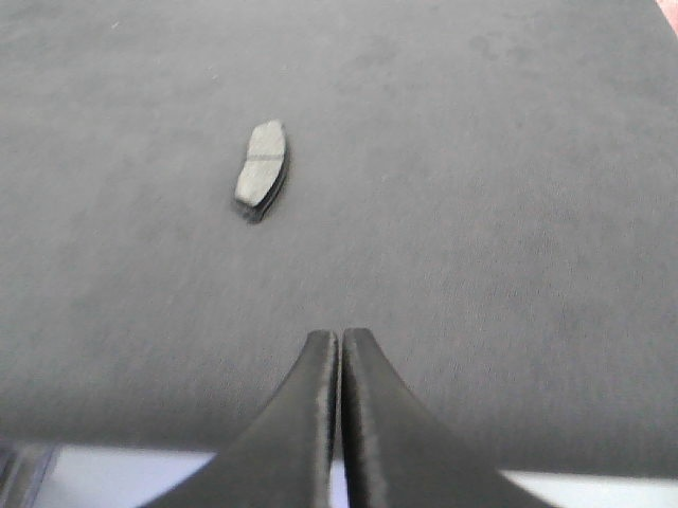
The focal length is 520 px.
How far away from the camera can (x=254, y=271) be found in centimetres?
38.3

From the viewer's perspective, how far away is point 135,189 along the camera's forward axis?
44.6 cm

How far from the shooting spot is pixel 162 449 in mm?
337

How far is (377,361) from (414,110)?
0.41m

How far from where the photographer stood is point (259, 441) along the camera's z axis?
7.3 cm

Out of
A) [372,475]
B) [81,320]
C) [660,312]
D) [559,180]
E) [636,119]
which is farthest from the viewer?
[636,119]

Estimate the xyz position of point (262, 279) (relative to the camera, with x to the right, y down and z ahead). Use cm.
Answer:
(-5.6, 3.1, 37.8)

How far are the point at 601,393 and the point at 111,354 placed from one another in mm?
312

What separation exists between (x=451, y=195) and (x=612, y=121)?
0.16 m

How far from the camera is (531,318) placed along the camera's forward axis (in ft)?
1.12

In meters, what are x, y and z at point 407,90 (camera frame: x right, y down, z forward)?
(0.065, -0.139, 0.498)

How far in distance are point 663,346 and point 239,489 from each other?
0.34 meters

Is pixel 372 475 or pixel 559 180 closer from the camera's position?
pixel 372 475

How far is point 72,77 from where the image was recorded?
22.01 inches

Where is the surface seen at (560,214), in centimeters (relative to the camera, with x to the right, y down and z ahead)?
(16.4, -1.7, 39.0)

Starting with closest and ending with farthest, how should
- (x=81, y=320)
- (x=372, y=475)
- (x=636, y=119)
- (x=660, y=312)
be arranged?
(x=372, y=475)
(x=660, y=312)
(x=81, y=320)
(x=636, y=119)

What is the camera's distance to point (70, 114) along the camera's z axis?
0.52 m

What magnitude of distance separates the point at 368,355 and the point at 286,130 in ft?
1.30

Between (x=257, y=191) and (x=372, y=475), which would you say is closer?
(x=372, y=475)

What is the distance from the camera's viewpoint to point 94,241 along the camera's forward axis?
41.5 cm

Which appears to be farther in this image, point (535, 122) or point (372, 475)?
point (535, 122)

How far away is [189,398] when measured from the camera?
339 millimetres

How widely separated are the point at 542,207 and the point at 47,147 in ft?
1.44
